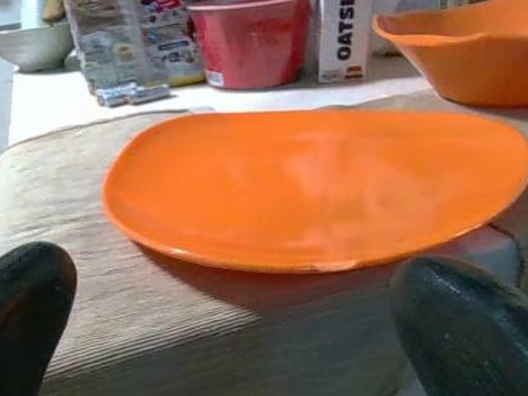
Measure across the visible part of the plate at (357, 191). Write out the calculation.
True span ≈ 21.1 cm
Endpoints: (104, 191), (520, 191)
Apparent span = 520 − 104 = 416 px
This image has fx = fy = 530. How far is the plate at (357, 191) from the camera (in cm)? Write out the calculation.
Depth = focal length × true span / apparent span = 530 × 21.1 / 416 = 26.9 cm
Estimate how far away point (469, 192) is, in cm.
25.9
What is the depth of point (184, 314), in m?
0.21
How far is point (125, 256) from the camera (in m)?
0.25
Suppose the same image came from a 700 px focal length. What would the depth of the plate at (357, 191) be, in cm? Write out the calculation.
Depth = focal length × true span / apparent span = 700 × 21.1 / 416 = 35.5 cm
